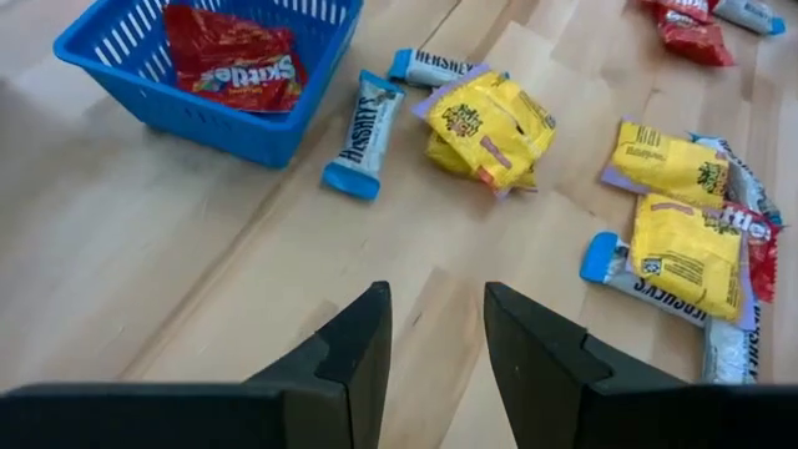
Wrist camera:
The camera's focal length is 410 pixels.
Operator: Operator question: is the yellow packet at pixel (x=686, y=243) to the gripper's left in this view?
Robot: Nope
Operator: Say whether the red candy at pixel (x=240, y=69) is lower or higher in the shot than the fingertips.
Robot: Higher
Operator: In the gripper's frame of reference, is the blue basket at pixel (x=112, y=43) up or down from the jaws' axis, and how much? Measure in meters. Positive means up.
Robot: 0.075
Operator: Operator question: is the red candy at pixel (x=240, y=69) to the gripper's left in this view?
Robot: Yep
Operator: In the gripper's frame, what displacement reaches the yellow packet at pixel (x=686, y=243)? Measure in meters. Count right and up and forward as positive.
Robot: (0.157, -0.034, 0.123)
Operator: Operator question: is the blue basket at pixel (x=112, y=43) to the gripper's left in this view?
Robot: Yep
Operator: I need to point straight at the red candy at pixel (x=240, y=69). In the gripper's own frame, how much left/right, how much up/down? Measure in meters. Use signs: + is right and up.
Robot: (-0.110, 0.063)
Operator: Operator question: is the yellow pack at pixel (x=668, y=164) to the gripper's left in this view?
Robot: Nope
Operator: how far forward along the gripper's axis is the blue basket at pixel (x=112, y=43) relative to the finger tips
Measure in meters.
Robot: 0.124
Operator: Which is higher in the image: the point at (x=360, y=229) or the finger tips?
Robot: The point at (x=360, y=229)
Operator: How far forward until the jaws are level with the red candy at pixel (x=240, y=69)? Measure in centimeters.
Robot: 16.6
